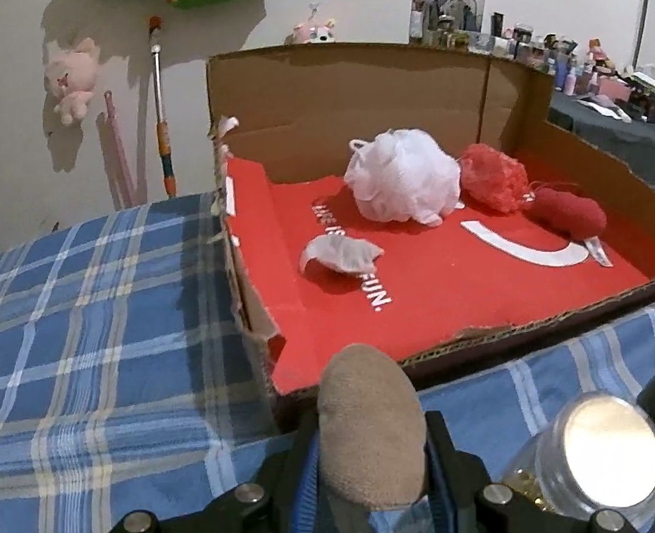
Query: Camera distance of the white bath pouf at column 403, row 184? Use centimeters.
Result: 27.1 cm
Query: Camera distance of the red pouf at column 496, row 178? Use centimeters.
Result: 31.6 cm
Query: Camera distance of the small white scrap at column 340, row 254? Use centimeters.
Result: 24.1 cm
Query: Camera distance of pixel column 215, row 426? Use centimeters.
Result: 16.2 cm
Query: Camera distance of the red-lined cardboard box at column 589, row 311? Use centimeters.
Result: 17.3 cm
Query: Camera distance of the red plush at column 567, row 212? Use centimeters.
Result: 29.4 cm
